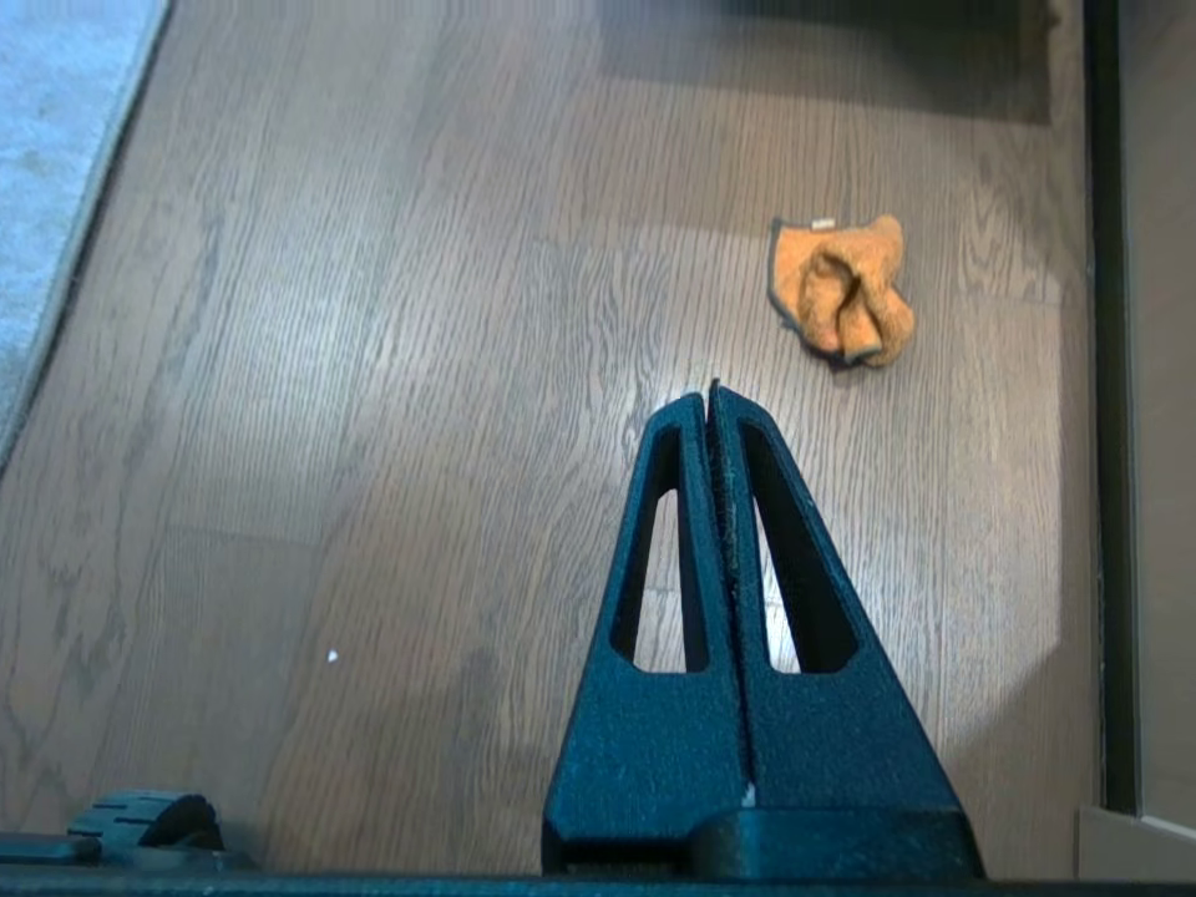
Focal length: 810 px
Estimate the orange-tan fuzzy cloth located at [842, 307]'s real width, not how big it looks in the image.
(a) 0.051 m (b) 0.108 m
b

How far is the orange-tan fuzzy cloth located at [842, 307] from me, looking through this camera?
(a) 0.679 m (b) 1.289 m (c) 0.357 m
a

